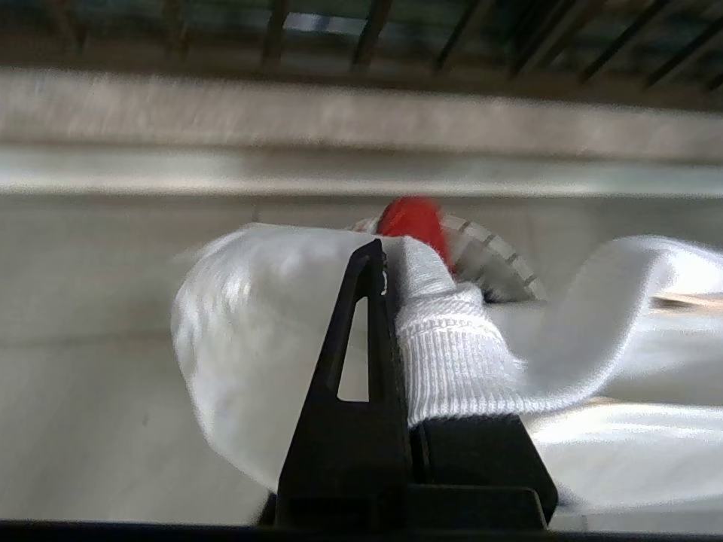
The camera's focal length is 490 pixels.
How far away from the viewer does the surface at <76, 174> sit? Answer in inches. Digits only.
32

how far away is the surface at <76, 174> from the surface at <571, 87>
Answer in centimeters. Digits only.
85

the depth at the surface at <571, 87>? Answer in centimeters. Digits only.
84

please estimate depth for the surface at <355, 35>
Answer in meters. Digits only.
0.75

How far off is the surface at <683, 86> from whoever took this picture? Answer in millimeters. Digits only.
909

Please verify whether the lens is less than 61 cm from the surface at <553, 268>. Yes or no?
no

